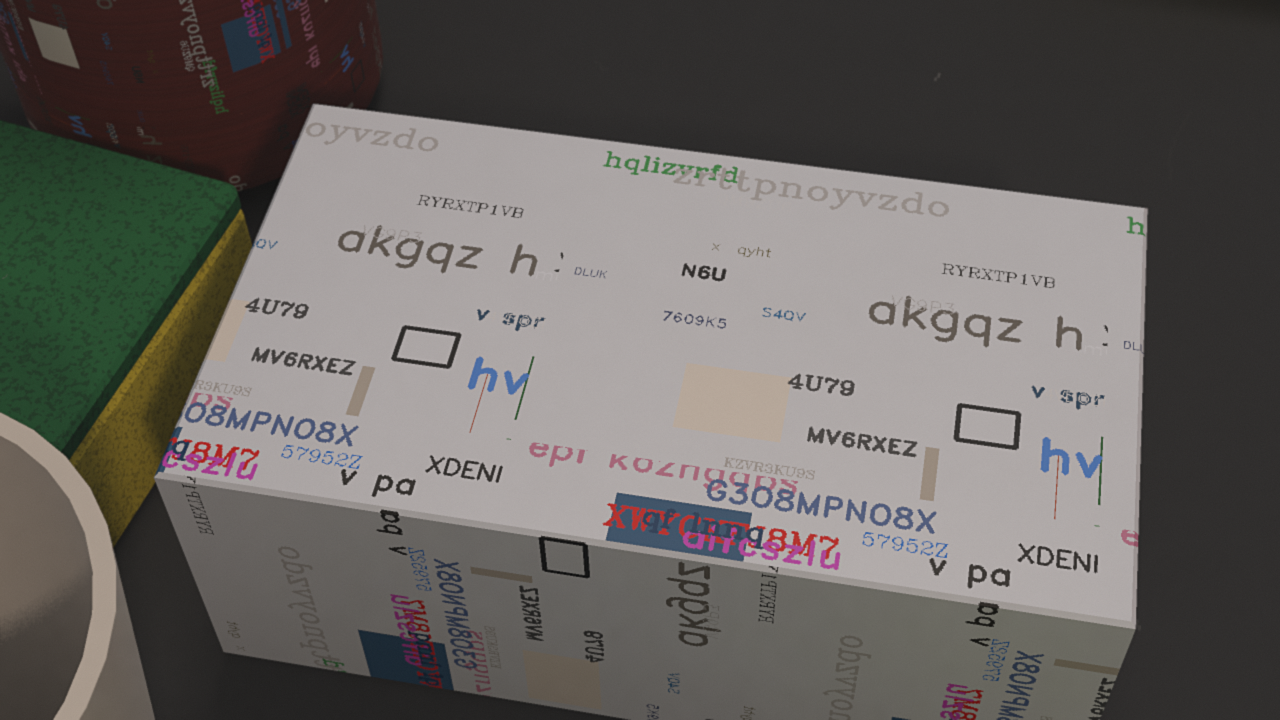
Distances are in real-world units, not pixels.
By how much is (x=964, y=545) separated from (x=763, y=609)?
35 mm

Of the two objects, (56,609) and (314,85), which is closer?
(56,609)

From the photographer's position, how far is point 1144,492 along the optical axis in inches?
14.80

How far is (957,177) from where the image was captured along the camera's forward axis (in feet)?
1.416

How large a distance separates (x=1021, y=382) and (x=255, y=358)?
0.134 meters

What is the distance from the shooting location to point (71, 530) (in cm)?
25.4

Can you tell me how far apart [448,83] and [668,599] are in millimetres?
190

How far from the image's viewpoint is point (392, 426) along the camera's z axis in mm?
313

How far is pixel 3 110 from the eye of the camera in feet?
1.478

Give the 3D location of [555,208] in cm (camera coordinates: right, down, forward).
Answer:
(-1.6, -2.8, 34.4)

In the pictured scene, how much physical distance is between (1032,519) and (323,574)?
0.123m

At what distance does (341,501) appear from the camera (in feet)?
0.997

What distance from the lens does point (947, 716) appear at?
1.053ft

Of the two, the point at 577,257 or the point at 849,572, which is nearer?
the point at 849,572

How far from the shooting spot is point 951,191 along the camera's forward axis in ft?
1.131

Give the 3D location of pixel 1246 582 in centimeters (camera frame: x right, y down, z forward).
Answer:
(12.0, 4.4, 36.3)

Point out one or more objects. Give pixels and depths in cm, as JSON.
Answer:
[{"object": "box", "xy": [670, 431], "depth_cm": 31.1}]

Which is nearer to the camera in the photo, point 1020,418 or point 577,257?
point 1020,418
